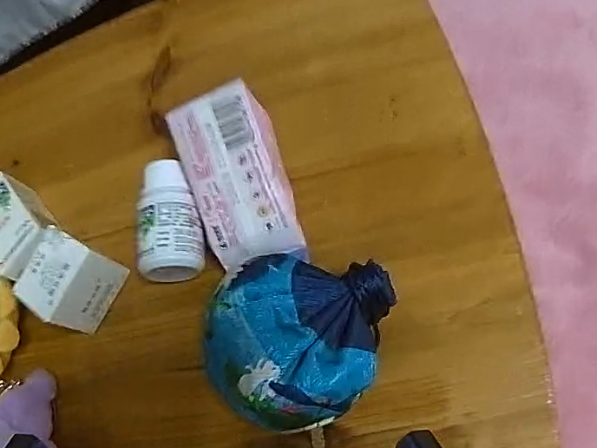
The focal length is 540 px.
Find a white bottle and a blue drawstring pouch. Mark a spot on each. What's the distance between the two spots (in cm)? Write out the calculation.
White bottle: at (170, 227), depth: about 24.1 cm
Blue drawstring pouch: at (291, 340), depth: about 20.3 cm
Offset across the image: about 6.9 cm
Depth offset = 24.1 - 20.3 = 3.8 cm
Total distance = sqrt(offset across the image^2 + depth offset^2) = sqrt(6.9^2 + 3.8^2) = 7.9 cm
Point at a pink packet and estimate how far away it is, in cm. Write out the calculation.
Position in the image: (223, 132)
Edge pixels: (193, 194), (282, 164)
Size in the image = sqrt((282 - 193)^2 + (194 - 164)^2) = 94 px
Physical size: about 4.2 cm
Depth = focal length * physical size / size in the image = 540 * 4.2 / 94 = 24.1 cm
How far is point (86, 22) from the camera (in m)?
0.71
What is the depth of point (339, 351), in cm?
19.9
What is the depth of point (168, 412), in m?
0.25
